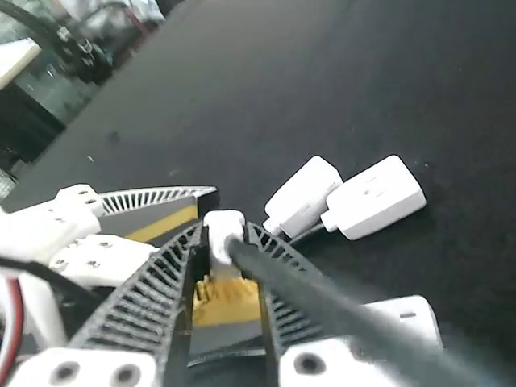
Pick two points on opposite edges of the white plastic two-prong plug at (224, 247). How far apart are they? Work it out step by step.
True size ≈ 2.3 cm
Edges: (224, 210), (224, 277)
Size in the image = 277 - 210 = 67 px
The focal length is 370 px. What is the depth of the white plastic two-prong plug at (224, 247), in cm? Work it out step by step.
Depth = focal length * true size / size in the image = 370 * 2.3 / 67 = 12.7 cm
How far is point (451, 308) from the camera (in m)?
0.173
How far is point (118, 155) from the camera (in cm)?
45.0
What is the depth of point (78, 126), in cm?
58.1
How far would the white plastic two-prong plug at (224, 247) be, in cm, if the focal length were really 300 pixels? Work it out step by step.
Depth = focal length * true size / size in the image = 300 * 2.3 / 67 = 10.3 cm
